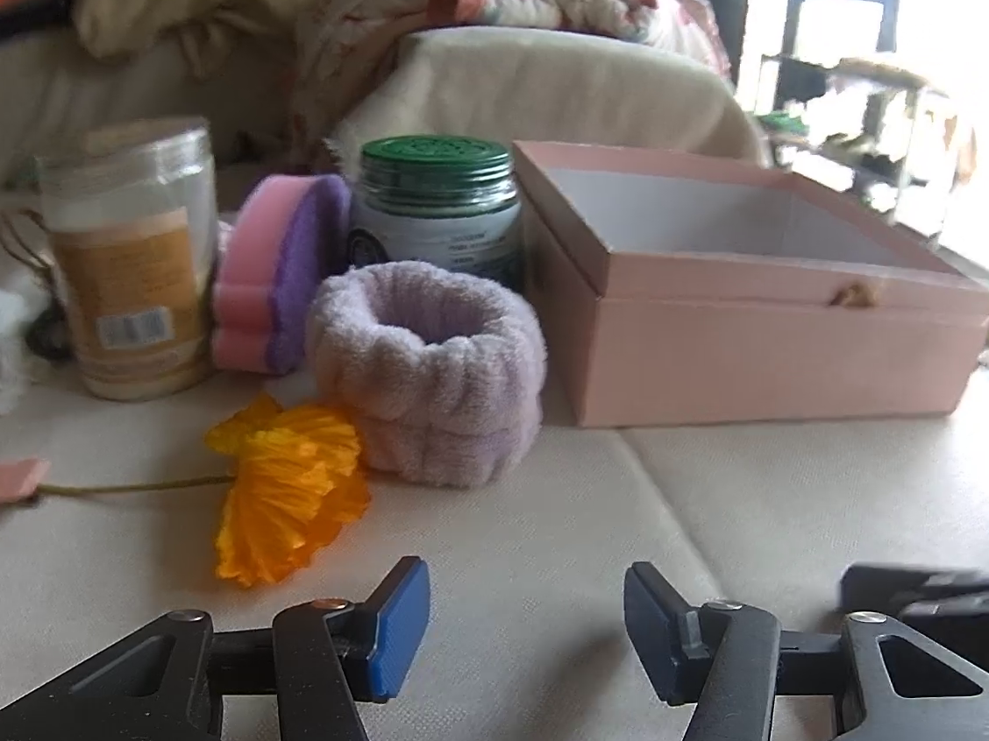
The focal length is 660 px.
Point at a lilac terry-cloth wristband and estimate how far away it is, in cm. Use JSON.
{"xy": [427, 381], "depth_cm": 17.7}
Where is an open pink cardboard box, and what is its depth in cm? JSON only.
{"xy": [769, 317], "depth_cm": 22.3}
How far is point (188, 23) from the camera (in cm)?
75.5
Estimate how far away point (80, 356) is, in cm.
22.0
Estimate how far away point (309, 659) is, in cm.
8.2
